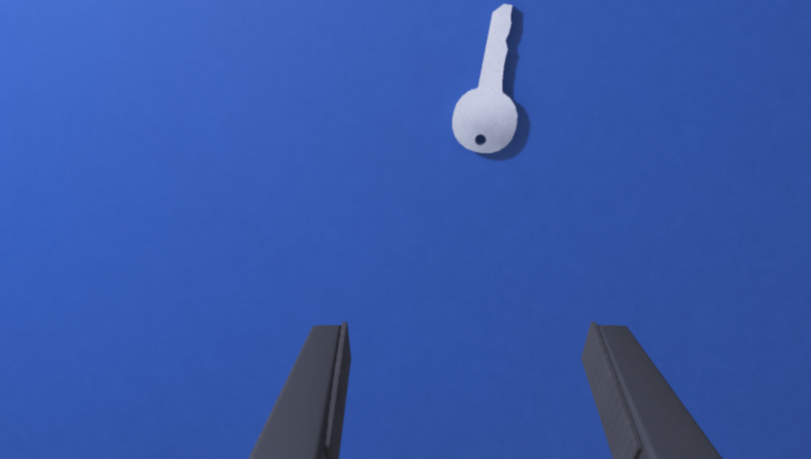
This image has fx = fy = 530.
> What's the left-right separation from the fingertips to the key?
Right: 0.015 metres.
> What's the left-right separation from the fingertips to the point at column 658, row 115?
Right: 0.070 metres.
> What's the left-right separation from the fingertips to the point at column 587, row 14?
Right: 0.044 metres.
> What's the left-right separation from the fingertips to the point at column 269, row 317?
Left: 0.076 metres.
